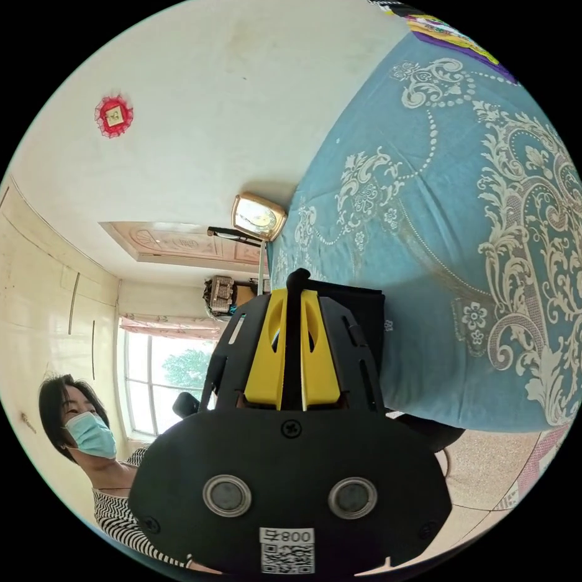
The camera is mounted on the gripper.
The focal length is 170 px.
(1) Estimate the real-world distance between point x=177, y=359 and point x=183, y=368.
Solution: 8.1 inches
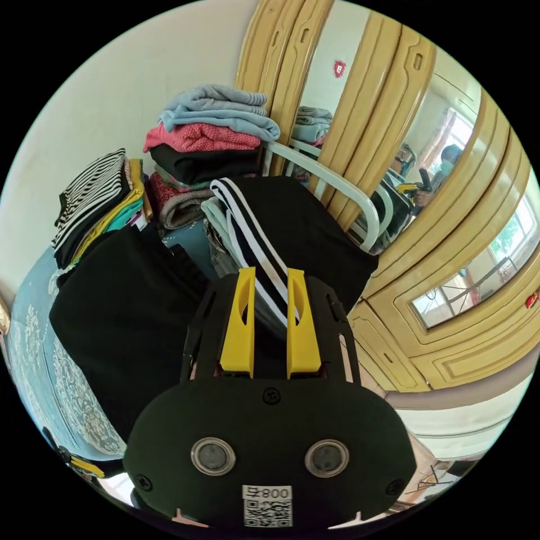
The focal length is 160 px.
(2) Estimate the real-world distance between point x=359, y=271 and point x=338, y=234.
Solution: 3.8 inches
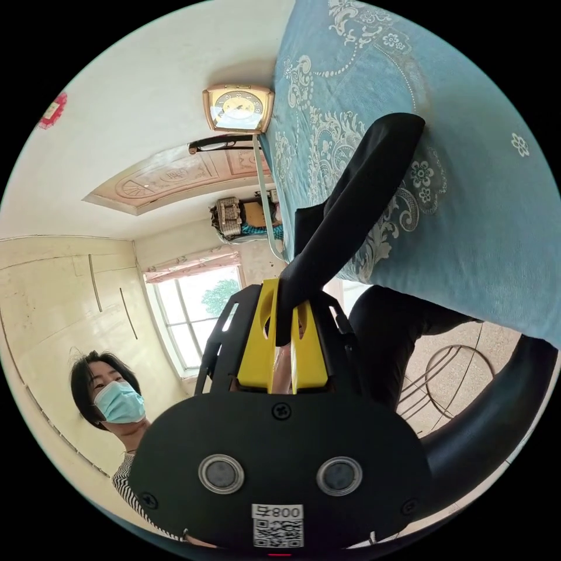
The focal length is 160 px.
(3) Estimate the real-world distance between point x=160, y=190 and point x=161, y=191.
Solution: 0.9 inches
